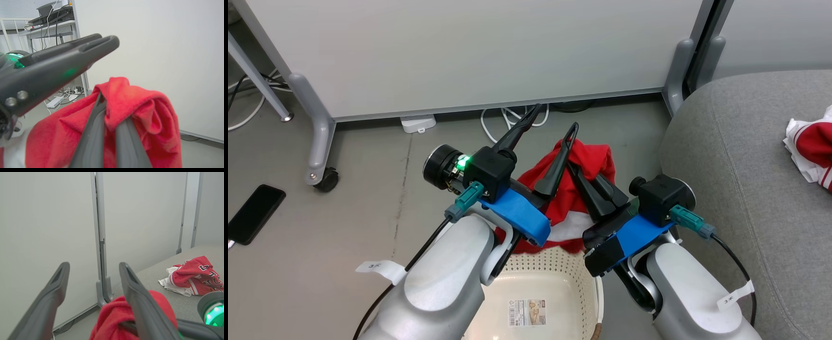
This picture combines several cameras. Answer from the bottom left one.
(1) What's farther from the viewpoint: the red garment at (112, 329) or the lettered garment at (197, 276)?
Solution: the lettered garment
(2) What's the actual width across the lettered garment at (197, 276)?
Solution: 12.0 cm
